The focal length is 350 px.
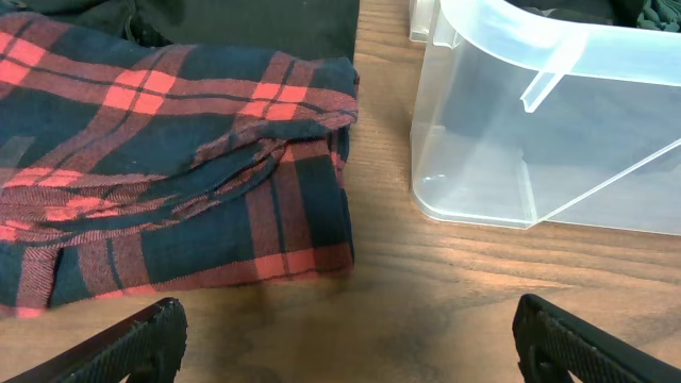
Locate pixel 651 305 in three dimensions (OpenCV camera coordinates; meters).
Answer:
(0.173, 0.064, 0.192)

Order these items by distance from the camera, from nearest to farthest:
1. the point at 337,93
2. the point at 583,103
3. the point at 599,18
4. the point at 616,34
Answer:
1. the point at 616,34
2. the point at 583,103
3. the point at 337,93
4. the point at 599,18

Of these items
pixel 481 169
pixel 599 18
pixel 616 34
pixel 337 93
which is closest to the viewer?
pixel 616 34

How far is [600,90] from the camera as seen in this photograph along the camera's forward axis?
0.108m

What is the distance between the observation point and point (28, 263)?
15.8 centimetres

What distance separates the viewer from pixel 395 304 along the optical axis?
183 millimetres

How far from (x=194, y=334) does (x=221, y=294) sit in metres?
0.022

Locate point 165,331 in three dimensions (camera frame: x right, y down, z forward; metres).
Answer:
(-0.044, 0.035, 0.085)

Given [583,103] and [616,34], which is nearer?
[616,34]

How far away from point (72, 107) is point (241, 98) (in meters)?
0.094

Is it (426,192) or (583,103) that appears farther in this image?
(426,192)

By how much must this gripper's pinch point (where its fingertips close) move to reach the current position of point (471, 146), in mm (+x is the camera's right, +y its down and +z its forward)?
(54, -53, 47)

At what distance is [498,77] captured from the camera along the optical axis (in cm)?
10.7

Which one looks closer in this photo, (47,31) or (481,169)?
(481,169)

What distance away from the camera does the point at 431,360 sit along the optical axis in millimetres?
171

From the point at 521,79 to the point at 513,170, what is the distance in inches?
2.35

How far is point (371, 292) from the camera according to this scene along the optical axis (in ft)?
0.610

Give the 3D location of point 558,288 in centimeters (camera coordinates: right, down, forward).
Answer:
(12.2, 5.5, 19.3)

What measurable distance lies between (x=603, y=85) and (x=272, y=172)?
0.470 ft

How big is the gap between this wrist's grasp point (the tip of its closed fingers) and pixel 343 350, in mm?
87

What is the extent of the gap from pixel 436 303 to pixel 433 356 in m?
0.027

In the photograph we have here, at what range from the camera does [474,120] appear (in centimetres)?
12.8

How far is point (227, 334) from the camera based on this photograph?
17.0cm

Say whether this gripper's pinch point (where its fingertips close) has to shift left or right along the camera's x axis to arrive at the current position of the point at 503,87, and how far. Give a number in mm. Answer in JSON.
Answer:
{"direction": "right", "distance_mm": 53}

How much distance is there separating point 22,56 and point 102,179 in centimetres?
11.0

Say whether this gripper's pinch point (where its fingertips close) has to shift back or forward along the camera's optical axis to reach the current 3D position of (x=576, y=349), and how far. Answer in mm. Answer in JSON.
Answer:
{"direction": "back", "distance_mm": 31}

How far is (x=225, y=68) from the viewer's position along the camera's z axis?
0.203 meters
